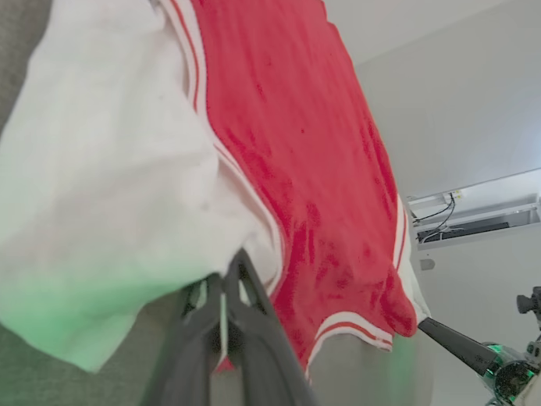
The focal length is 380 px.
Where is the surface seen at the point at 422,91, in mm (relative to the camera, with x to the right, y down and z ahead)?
(343, -254, 924)

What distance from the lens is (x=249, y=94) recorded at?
17.6cm

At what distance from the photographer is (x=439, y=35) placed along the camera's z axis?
29.70 inches

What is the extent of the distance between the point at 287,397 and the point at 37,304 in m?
0.07

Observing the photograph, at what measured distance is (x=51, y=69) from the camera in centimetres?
10.4

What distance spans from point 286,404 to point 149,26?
0.13 meters

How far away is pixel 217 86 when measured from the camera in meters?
0.16

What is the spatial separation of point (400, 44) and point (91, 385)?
0.80m

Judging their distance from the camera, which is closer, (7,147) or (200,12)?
(7,147)

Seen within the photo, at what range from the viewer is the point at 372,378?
0.31 metres

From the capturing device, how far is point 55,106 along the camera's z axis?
4.02 inches

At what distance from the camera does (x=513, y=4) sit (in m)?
0.70

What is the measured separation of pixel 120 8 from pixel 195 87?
38mm

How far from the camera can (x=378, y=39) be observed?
742 mm

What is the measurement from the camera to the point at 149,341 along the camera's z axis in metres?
0.14

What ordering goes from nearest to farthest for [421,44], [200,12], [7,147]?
[7,147], [200,12], [421,44]

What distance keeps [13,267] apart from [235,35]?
13.5cm

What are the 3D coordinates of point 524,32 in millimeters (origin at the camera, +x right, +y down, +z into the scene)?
(479, -324, 774)

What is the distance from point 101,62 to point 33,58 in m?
0.02

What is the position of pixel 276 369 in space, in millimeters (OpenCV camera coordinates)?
(1, 30, 70)

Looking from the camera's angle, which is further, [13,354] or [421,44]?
[421,44]

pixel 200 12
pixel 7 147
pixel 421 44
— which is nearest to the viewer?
pixel 7 147
